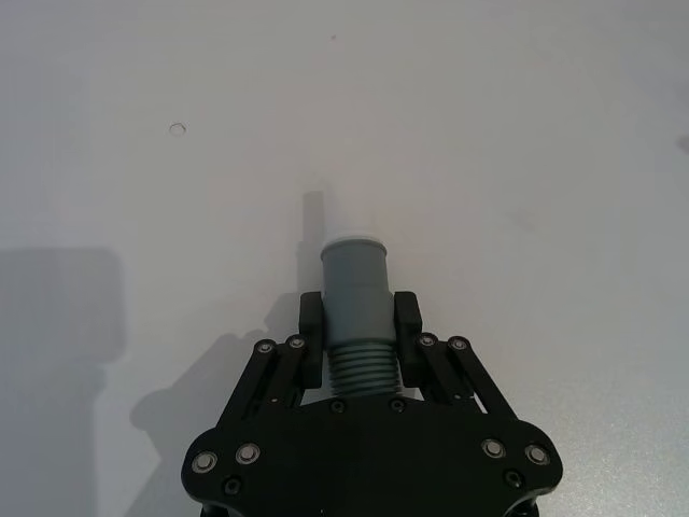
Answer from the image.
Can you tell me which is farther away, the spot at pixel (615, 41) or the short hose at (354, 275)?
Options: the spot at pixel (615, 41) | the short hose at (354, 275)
the spot at pixel (615, 41)
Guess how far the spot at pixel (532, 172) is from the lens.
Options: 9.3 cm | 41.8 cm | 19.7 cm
19.7 cm
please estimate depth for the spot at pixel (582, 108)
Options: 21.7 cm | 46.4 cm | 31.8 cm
21.7 cm
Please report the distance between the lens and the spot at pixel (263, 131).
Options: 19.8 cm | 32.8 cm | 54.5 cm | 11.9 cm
19.8 cm
